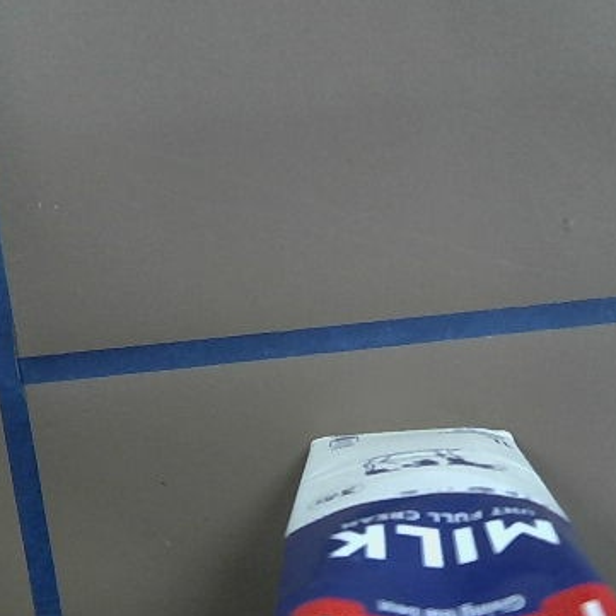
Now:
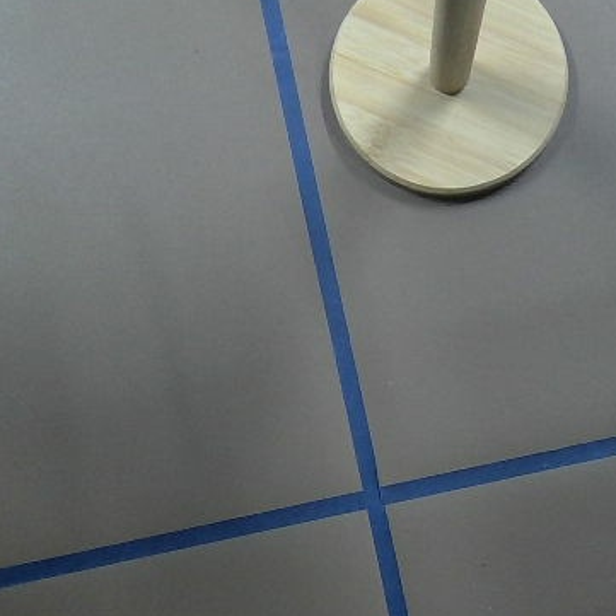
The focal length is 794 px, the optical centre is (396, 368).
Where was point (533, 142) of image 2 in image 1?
out of view
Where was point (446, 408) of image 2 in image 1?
[124, 253]
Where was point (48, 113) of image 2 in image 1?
out of view
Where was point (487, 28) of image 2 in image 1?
out of view
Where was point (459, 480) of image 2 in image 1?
[137, 360]
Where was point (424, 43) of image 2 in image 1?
out of view
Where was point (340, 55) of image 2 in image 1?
out of view
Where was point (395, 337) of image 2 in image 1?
[52, 134]
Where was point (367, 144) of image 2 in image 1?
out of view
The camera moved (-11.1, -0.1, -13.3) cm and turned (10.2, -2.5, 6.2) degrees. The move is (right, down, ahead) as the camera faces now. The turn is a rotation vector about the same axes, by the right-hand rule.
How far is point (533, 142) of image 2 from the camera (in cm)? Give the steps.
In image 1: out of view, so can't triangulate
Depth by eye: about 41.6 cm
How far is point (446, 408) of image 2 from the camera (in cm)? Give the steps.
In image 1: (124, 253)
Lens distortion: small
With the camera's turn undone = (124, 253) rotated by (-10.2, 2.5, -6.2) degrees = (161, 423)
Shift in x = 161 - 446 = -285 px
Pixels from centre = 161 - 396 = -235 px
Depth = (focal length * move right - pixels from centre * move ahead) / shift = (794 * (-11.1) - (-235) * (-13.3)) / (-285) = (-8813.4 - 3125.5) / (-285) = -11938.9 / (-285) = 41.9 cm
